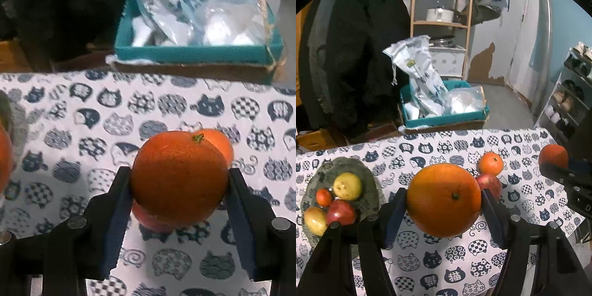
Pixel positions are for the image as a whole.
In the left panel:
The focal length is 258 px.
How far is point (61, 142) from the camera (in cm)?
33.3
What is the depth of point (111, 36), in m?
0.864
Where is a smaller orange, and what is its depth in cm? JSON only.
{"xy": [179, 179], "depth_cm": 10.0}
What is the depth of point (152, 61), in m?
0.518
